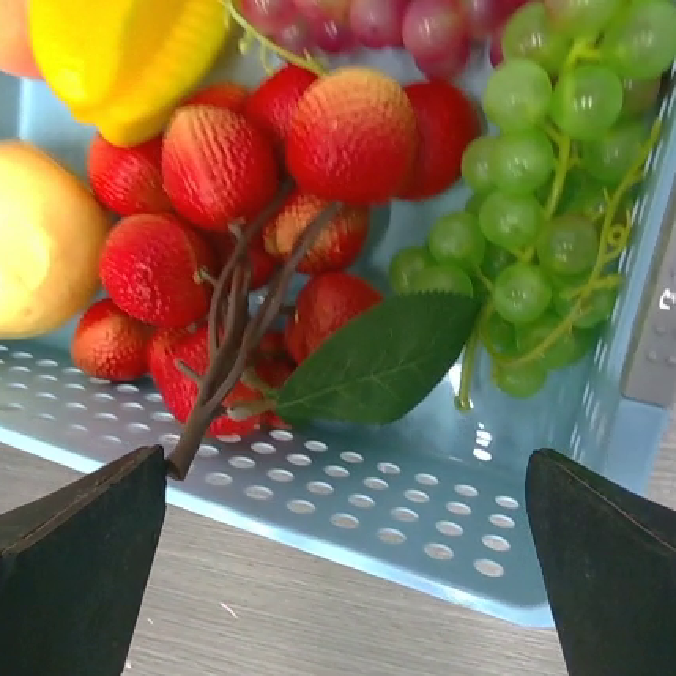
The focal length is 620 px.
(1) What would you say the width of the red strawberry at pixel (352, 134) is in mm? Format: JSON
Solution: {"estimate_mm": 37}
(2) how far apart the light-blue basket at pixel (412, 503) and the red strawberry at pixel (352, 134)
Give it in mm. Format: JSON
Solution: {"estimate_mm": 115}
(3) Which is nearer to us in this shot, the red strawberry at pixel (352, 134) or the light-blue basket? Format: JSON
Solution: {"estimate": "red strawberry"}
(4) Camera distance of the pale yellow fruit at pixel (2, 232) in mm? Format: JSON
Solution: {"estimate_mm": 219}
